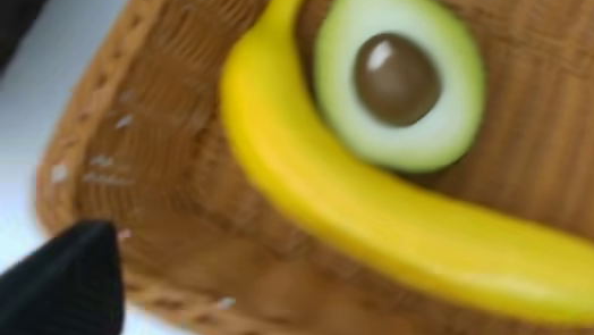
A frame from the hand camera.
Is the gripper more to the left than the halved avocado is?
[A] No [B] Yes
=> B
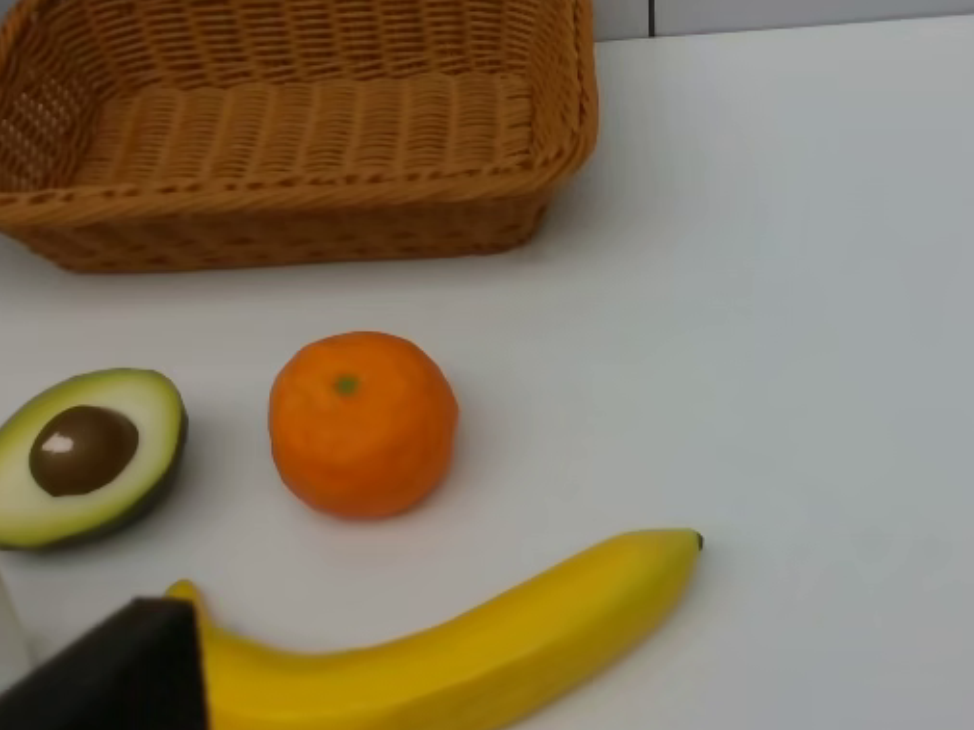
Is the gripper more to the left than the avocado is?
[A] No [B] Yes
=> A
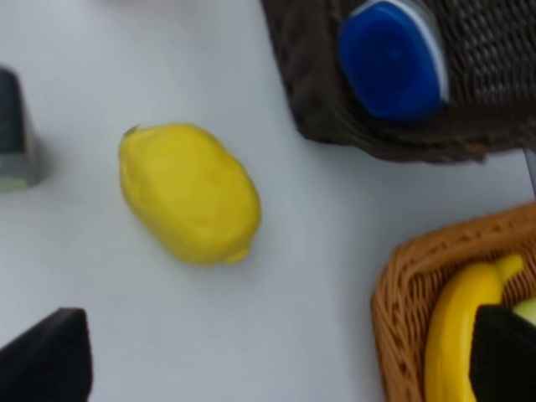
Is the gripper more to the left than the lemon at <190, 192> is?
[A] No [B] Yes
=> A
